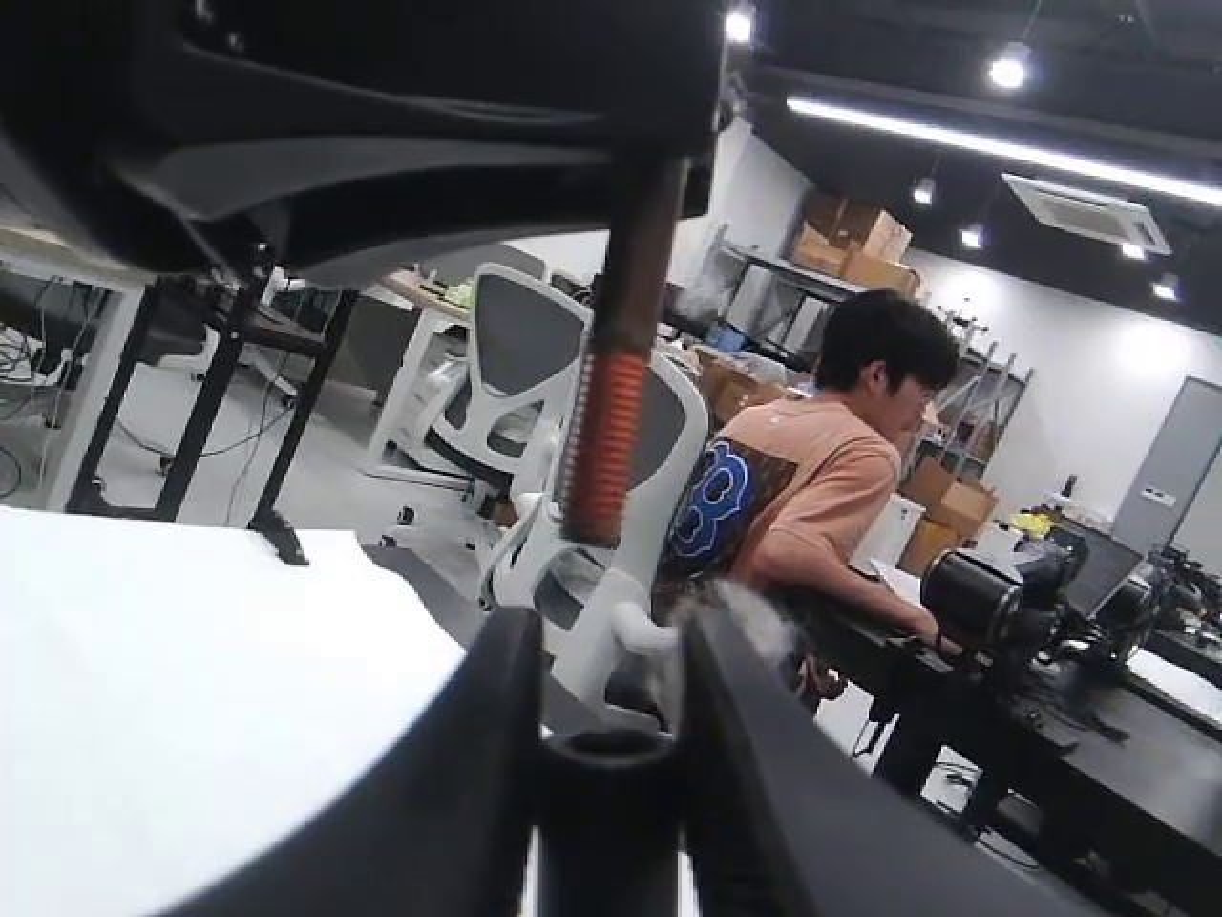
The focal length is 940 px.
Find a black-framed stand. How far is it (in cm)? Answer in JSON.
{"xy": [239, 323], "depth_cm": 213.1}
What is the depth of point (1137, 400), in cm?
643.9
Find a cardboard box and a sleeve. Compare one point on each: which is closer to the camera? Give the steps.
Cardboard box: pixel (957, 505), depth ≈ 673.1 cm
Sleeve: pixel (829, 514), depth ≈ 157.2 cm
Depths: 157.2 < 673.1
Answer: sleeve
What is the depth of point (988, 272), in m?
7.00
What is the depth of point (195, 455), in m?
2.20
